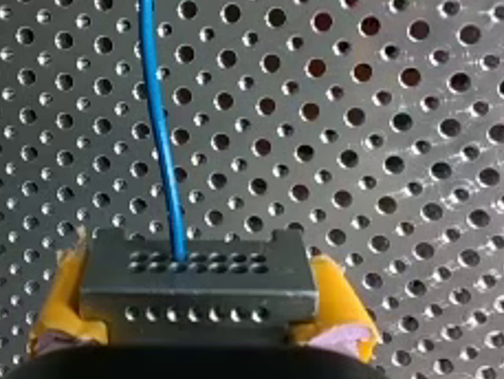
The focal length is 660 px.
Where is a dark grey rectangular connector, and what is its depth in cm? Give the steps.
Position in the image: (227, 298)
Edge pixels: (82, 286), (313, 286)
Size in pixels = 313 - 82 = 231 px
Physical size ~ 3.9 cm
Depth = focal length * physical size / size in pixels = 660 * 3.9 / 231 = 11.1 cm
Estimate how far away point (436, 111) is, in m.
0.290
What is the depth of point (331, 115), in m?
0.301
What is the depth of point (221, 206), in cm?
32.9
